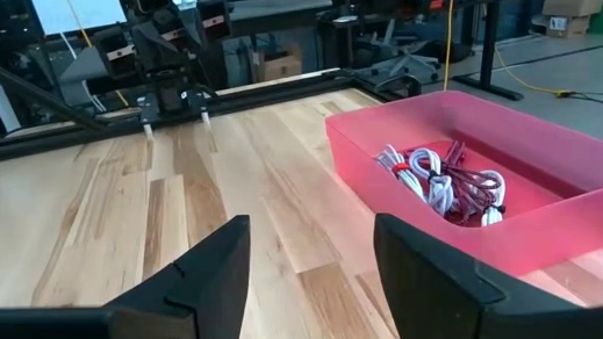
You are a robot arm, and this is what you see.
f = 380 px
Where does the pink bin at pixel column 574, row 177 sit laterally compared with the fingertips? -> 10.6 in right
How far ahead, along the approach direction, is the pink bin at pixel column 574, row 177 from the gripper fingers? -> approx. 9.2 in
